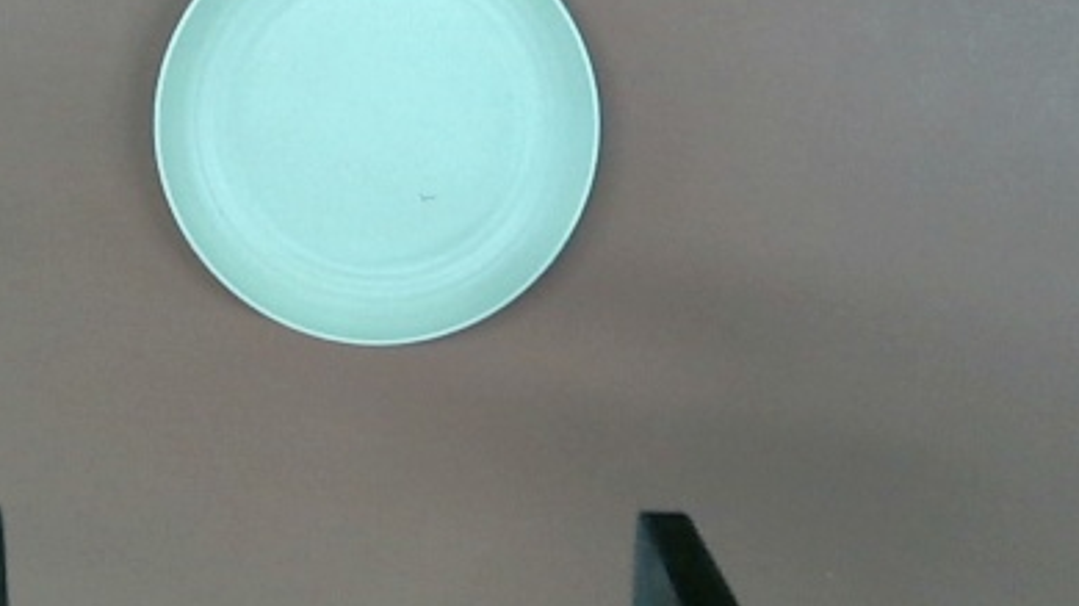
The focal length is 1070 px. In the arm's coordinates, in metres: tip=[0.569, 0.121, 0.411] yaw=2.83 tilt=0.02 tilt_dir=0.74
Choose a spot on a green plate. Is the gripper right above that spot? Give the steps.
Green plate: at (380, 123)
Where the gripper would land: (378, 159)
Offset right in the image ~ 0.001 m
Offset up in the image ~ 0.019 m
Image right, in the arm's axes = (cos(yaw), sin(yaw)) = (cos(2.83), sin(2.83)) = (-0.952, 0.307)
Image up, in the arm's axes = (-sin(yaw), cos(yaw)) = (-0.307, -0.952)
Move = offset right * image right + offset up * image up = 0.001 * (-0.952, 0.307) + 0.019 * (-0.307, -0.952) = (-0.007, -0.018) m
Goal = tip + move = (0.569, 0.121) + (-0.007, -0.018) = (0.562, 0.103) m
Length of the move = sqrt((-0.007)**2 + (-0.018)**2) = 0.019 m
Lined up (within 0.02 m)? 0.019 < 0.02, so yes
